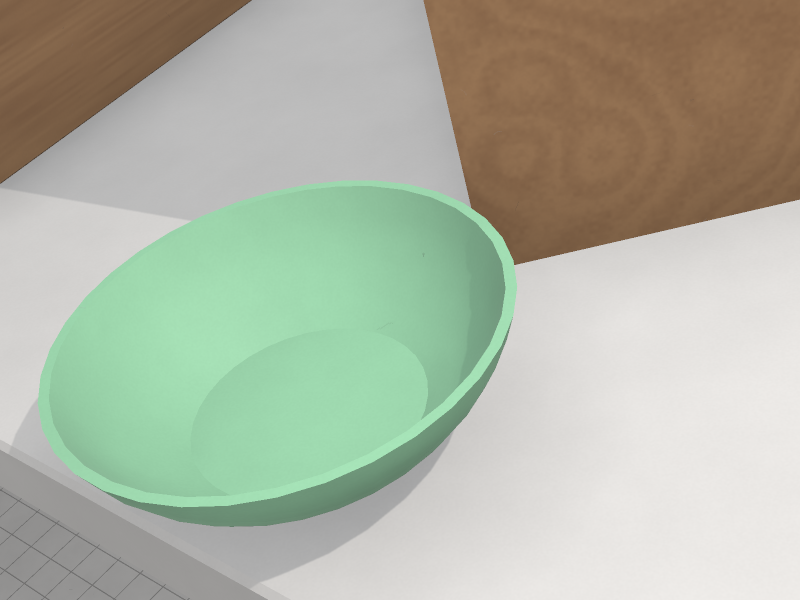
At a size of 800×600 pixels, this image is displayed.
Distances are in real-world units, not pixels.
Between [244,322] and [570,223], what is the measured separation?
0.104 meters

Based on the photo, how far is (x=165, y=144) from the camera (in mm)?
486

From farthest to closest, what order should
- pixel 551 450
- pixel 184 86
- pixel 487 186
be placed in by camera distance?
pixel 184 86 > pixel 487 186 > pixel 551 450

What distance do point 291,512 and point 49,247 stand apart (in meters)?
0.215

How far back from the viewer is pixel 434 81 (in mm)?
475

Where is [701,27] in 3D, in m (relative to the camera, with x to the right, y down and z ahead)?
(0.083, -0.075, 0.324)

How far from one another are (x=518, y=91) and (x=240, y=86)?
0.212 metres

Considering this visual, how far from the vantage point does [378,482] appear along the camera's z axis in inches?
10.70

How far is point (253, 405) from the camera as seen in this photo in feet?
1.105

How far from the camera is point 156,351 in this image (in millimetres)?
346

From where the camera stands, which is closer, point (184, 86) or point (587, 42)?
point (587, 42)

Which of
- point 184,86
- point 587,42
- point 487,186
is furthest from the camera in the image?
point 184,86

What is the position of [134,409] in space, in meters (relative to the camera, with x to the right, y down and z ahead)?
(-0.075, 0.031, 0.331)

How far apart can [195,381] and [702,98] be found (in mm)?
168

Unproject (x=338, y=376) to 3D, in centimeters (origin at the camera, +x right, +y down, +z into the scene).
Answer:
(-1.8, 2.2, 33.8)

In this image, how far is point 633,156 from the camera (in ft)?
1.138

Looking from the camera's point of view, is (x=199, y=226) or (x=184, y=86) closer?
(x=199, y=226)

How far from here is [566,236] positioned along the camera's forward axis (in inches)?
14.26

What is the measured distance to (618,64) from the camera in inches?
12.93

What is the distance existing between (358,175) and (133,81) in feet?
0.508

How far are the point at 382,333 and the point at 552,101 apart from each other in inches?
3.29

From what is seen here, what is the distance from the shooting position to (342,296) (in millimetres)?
358

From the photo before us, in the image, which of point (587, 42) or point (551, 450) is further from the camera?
point (587, 42)
